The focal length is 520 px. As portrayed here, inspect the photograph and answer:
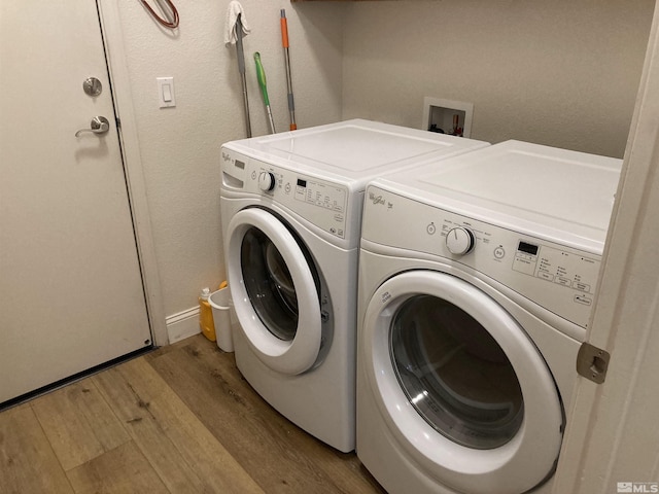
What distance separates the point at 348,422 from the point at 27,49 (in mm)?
1481

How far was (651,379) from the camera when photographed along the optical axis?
58cm

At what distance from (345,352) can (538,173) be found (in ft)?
2.30

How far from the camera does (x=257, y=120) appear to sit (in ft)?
7.16

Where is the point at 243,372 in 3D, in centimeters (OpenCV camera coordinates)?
(-32, 47, 196)

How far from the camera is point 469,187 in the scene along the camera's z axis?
1.23 metres

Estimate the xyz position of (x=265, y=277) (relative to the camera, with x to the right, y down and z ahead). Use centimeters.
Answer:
(-22, 10, 180)

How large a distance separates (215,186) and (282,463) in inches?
43.4

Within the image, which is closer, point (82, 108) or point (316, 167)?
point (316, 167)

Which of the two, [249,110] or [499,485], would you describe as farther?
[249,110]

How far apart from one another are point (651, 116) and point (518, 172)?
867 millimetres

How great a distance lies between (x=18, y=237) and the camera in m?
1.72

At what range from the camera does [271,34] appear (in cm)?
211

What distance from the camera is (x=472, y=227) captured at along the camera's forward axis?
41.8 inches

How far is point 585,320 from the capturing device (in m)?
0.92

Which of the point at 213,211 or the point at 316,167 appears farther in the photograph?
the point at 213,211

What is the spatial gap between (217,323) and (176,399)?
0.35 meters

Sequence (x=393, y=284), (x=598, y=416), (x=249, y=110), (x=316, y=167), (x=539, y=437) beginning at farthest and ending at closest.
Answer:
(x=249, y=110), (x=316, y=167), (x=393, y=284), (x=539, y=437), (x=598, y=416)

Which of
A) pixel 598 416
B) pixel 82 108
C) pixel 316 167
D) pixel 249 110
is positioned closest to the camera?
pixel 598 416

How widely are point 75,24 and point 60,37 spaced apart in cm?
6

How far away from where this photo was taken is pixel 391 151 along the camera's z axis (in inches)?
64.0

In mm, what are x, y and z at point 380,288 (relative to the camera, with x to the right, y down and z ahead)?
(121, 99, 1243)

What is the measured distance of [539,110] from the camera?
1755 millimetres
